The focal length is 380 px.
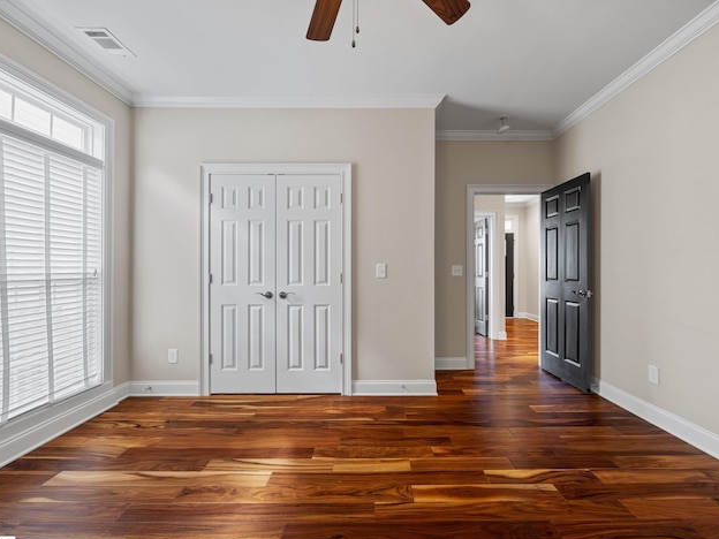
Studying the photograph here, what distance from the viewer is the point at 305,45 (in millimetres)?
2678

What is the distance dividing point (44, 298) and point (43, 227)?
0.48m

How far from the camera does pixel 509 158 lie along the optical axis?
4.44 meters

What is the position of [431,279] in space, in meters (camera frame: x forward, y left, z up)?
(3.53, -0.67, -0.09)

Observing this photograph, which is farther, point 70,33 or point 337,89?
point 337,89

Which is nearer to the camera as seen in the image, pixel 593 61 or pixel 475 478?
pixel 475 478

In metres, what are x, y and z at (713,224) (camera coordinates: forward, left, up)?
(2.38, -2.22, 0.29)

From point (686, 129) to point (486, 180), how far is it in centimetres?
198

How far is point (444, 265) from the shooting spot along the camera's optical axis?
440 cm

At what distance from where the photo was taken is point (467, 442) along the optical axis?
2562 mm

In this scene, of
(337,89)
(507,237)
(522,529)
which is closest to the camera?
(522,529)

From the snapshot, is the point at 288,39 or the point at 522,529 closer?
the point at 522,529

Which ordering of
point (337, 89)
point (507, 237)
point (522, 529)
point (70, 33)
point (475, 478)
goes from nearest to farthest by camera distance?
point (522, 529), point (475, 478), point (70, 33), point (337, 89), point (507, 237)

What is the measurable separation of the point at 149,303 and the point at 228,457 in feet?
5.95

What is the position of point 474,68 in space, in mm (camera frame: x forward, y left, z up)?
(2987, -900, 1580)

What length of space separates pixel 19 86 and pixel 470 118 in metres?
3.70

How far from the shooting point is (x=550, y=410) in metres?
3.15

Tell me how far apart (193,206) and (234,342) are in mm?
1305

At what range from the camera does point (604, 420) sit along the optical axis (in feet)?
9.62

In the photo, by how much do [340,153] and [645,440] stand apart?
3.22 metres

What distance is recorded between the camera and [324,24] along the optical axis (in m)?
1.94

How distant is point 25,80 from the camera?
2.43 meters

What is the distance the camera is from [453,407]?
10.6ft
